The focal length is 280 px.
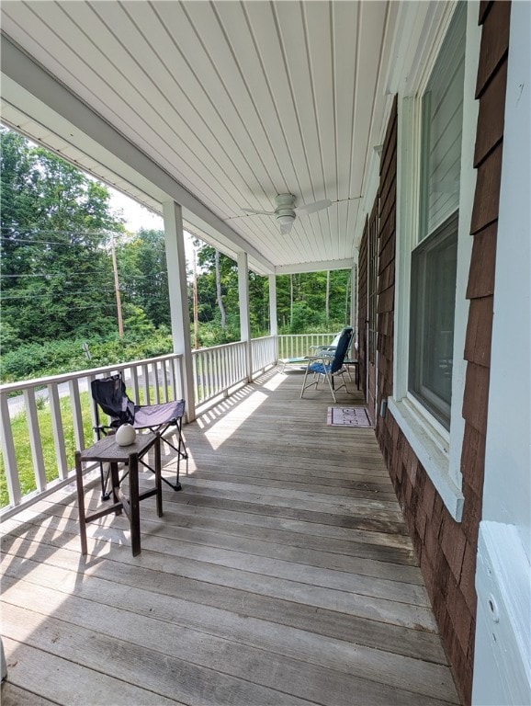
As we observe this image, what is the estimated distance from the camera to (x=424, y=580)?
1284 mm

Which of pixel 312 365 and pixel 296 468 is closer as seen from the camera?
pixel 296 468

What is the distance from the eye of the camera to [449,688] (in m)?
0.93

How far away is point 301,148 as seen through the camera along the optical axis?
2629mm

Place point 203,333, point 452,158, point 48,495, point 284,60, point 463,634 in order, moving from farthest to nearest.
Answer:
point 203,333 → point 48,495 → point 284,60 → point 452,158 → point 463,634

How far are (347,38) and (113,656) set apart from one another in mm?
3142

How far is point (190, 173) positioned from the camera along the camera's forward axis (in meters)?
3.00

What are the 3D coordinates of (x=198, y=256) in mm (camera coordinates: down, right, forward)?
(-5533, -3802, 16188)

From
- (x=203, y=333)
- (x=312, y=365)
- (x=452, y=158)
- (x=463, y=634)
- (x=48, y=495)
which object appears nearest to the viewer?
(x=463, y=634)

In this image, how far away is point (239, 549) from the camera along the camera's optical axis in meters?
1.54

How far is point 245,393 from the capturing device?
5.05 metres

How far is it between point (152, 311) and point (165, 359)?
12656 millimetres

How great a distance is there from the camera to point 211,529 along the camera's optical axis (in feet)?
5.56

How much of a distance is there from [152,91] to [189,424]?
311 cm

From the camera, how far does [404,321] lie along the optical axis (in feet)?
5.77

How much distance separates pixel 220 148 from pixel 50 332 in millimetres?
12260

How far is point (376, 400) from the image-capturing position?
9.37 ft

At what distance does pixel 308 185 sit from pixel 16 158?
13.4 metres

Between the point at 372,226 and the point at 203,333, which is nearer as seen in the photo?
the point at 372,226

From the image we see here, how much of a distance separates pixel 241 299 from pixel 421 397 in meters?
4.54

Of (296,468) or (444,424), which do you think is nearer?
(444,424)

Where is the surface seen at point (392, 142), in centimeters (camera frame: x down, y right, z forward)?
(-149, 90, 201)

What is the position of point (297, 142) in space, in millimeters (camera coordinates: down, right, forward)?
(-1885, 285, 2547)
